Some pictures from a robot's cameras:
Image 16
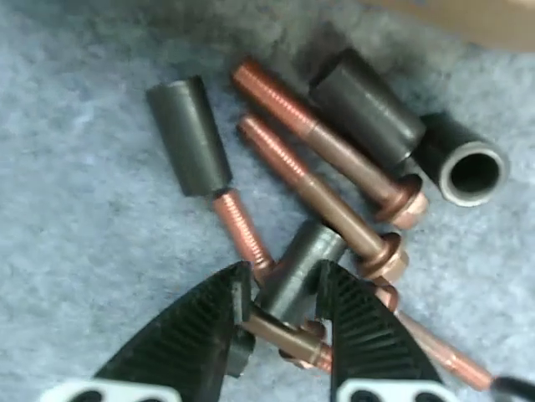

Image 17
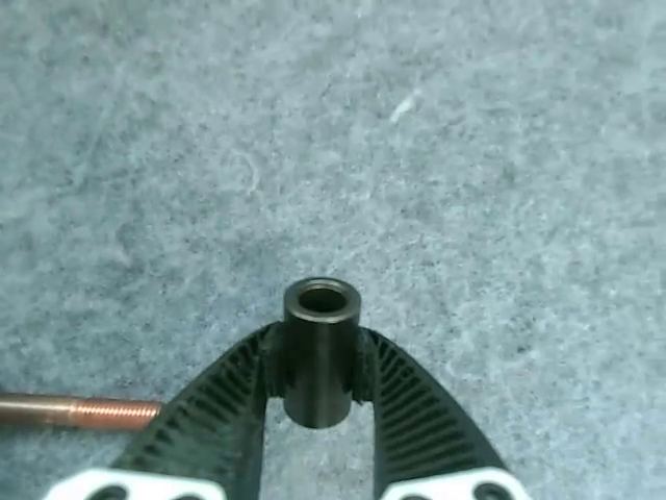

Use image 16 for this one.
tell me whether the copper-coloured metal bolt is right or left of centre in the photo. right
